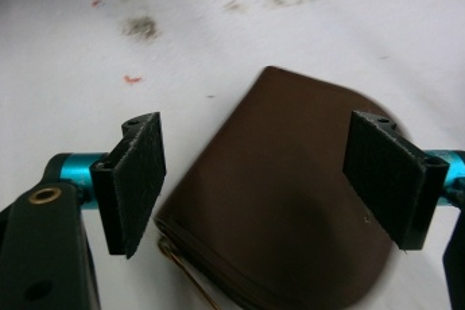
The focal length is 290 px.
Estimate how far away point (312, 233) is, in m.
0.11
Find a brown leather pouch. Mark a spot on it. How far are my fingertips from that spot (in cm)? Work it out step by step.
Where the fingertips would meet: at (254, 165), depth: about 11.2 cm
Brown leather pouch: at (264, 219), depth: about 10.9 cm
Forward = object depth - fingertip depth = 10.9 - 11.2 = -0.3 cm
Right of the fingertips: about 0.4 cm
Down from the fingertips: about 2.0 cm
Straight-line distance = sqrt(forward^2 + right^2 + down^2) = sqrt((-0.3)^2 + 0.4^2 + 2.0^2) = 2.1 cm
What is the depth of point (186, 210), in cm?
11.1
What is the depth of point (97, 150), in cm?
15.6
